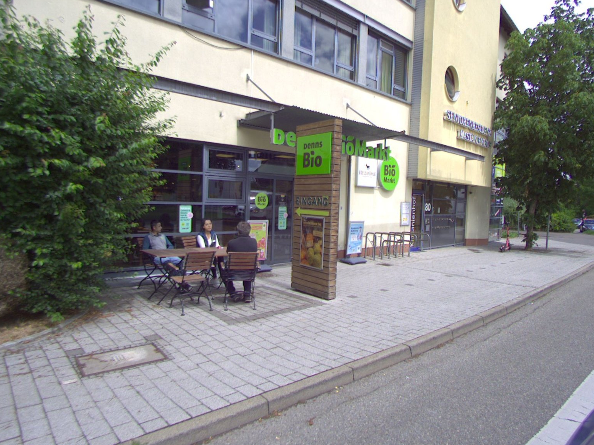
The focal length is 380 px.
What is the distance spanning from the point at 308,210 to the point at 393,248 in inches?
285

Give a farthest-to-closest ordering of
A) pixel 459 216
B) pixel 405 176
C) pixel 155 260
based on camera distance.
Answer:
pixel 459 216 > pixel 405 176 > pixel 155 260

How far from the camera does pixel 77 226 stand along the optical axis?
4.79 metres

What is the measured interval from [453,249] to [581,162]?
5.71m

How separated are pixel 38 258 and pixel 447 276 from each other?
26.6ft

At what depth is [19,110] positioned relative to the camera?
4.05 meters

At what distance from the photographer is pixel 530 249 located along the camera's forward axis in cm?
1666

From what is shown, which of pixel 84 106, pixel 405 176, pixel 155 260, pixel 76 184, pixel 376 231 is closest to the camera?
pixel 84 106

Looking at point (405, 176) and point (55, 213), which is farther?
point (405, 176)

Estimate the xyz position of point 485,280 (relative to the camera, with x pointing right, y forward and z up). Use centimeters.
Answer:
(436, 882, -128)

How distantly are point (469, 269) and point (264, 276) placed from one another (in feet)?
18.7

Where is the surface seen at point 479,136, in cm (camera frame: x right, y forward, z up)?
(751, 1564, 342)

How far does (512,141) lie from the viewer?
60.4ft

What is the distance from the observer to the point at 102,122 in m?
4.77

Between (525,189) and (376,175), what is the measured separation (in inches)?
359

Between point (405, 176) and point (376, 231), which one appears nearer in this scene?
point (376, 231)

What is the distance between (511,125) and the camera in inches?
639

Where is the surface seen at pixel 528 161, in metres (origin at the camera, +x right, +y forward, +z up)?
(10.28, 16.92, 2.61)

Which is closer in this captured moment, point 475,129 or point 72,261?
point 72,261

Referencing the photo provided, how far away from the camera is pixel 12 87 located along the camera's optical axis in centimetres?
398

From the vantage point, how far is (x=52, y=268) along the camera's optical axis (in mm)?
4560

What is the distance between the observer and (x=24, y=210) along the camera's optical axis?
4.56m

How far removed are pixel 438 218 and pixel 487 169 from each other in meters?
3.62
